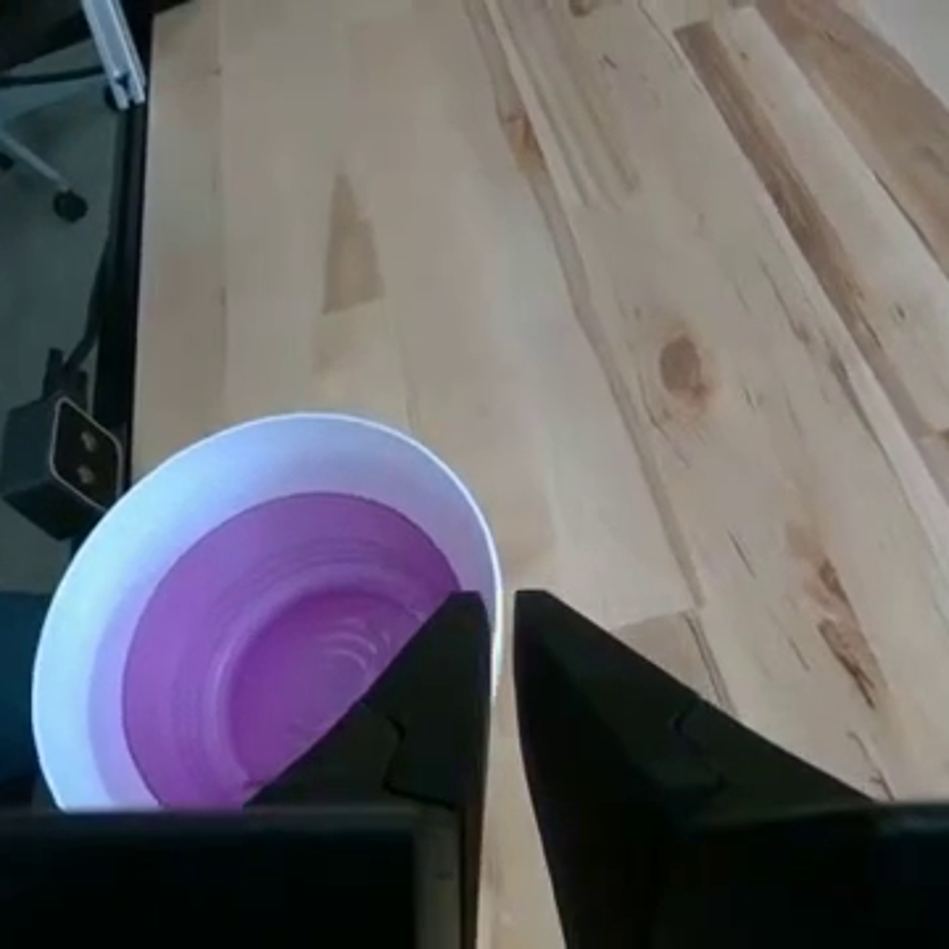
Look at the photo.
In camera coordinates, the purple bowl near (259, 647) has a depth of 33.2 cm.
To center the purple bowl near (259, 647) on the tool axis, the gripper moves 7.5 cm left and 12.1 cm down.
